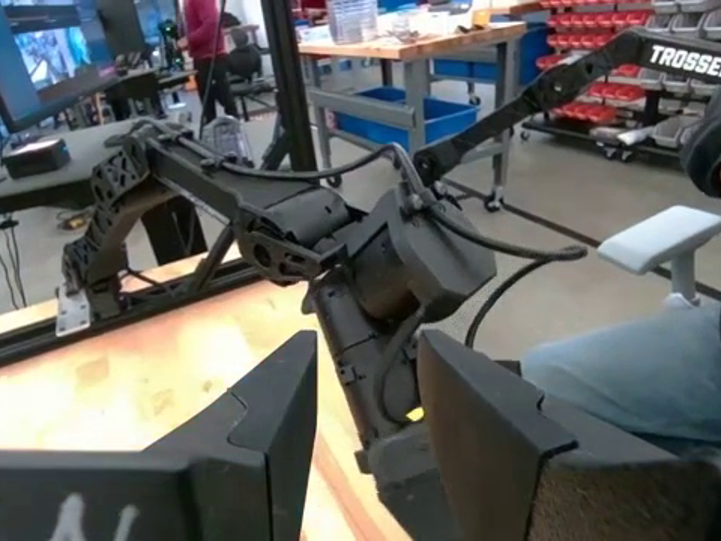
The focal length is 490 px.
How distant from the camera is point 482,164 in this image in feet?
11.440

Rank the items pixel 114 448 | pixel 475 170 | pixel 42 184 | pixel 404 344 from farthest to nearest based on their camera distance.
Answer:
pixel 475 170 > pixel 42 184 > pixel 114 448 > pixel 404 344

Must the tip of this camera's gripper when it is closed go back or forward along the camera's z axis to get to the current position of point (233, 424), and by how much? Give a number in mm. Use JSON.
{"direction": "back", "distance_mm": 47}

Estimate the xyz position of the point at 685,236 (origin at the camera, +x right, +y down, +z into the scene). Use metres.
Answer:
(0.482, -0.050, 0.759)

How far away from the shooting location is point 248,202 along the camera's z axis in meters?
0.345

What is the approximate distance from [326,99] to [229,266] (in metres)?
2.369

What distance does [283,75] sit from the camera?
724mm

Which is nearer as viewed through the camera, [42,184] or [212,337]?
[212,337]

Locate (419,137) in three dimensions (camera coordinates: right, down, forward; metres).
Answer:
(0.280, -0.641, 2.384)

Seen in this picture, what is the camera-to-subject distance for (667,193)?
2972 mm

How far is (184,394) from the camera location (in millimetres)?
598

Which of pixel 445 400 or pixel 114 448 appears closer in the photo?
pixel 445 400

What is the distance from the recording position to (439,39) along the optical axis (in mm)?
2195

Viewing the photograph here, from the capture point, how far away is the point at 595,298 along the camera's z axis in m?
2.166

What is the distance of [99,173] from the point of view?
1.549 feet

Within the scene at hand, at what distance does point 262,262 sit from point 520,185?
10.513ft

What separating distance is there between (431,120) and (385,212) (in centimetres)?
224.0

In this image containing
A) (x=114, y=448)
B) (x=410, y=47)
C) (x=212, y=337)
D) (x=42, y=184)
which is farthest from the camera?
(x=410, y=47)

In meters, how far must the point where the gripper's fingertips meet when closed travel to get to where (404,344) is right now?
0.197

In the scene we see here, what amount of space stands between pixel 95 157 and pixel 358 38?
70.65 inches

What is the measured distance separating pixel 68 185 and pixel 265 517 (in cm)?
119.6

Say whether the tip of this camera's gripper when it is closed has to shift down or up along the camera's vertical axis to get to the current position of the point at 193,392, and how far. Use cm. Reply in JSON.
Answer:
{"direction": "down", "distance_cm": 13.4}

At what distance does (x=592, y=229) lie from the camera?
2678mm

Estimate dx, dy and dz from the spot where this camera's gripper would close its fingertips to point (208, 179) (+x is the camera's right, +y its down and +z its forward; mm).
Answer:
(-124, -93, 271)

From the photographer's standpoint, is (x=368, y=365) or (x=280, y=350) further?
(x=368, y=365)

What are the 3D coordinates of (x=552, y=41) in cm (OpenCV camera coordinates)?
(129.8, -156.3, 342.4)

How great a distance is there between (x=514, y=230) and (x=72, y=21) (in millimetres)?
2247
